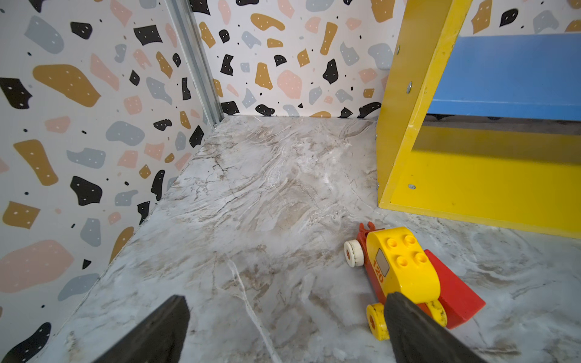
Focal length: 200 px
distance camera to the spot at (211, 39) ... 42 cm
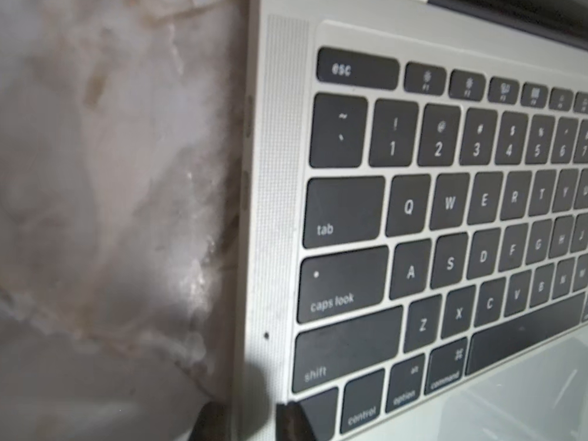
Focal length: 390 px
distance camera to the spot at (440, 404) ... 15 cm
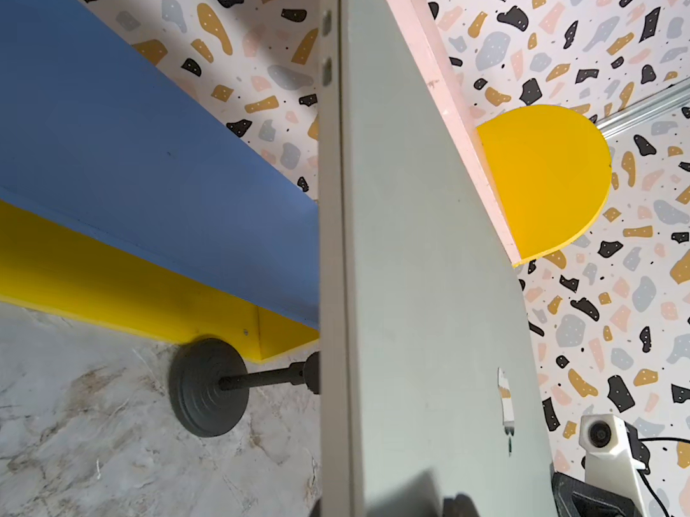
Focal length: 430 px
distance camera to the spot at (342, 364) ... 7 cm
